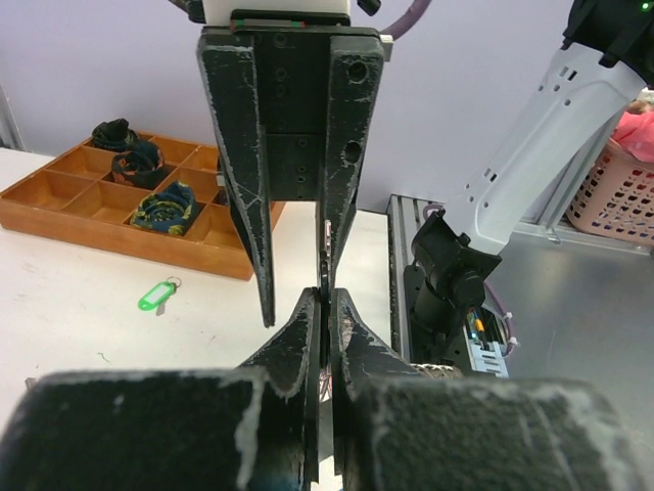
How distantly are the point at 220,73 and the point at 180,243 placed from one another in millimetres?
391

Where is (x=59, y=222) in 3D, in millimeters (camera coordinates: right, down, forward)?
(-356, -29, 513)

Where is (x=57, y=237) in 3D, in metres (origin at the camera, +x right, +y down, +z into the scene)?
(-0.371, -0.009, 0.531)

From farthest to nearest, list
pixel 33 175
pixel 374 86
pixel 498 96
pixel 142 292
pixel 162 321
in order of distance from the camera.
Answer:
pixel 498 96 > pixel 33 175 > pixel 142 292 > pixel 162 321 > pixel 374 86

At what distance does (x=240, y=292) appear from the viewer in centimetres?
51.3

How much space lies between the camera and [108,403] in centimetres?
3.2

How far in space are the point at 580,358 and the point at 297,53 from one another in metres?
0.529

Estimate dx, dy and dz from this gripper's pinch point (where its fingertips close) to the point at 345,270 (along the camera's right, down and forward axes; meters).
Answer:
(0.021, 0.018, 0.429)

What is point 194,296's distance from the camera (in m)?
0.496

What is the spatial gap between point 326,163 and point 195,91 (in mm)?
594

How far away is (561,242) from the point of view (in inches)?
28.41

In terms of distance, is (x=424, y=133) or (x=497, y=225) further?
(x=424, y=133)

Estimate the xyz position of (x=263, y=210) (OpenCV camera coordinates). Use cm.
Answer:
(-3.0, -1.5, 17.4)

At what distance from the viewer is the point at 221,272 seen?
0.526 m

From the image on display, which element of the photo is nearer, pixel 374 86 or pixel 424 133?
pixel 374 86

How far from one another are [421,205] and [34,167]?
67.7 cm

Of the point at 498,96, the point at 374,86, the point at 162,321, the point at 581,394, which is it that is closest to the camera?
the point at 581,394

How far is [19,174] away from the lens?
25.28 inches

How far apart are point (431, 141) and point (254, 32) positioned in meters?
0.586

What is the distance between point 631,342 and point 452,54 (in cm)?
48.5

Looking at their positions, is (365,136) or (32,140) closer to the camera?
(365,136)

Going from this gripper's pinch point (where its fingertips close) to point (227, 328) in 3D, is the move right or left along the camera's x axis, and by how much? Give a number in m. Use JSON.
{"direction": "left", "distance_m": 0.121}

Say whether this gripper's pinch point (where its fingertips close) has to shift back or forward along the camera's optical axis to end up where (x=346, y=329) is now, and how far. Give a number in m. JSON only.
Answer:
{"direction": "back", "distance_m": 0.048}

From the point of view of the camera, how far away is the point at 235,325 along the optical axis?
1.540 feet

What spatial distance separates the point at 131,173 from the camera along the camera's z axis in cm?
56.2

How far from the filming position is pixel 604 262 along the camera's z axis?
0.693m

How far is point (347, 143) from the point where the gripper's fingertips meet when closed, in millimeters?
66
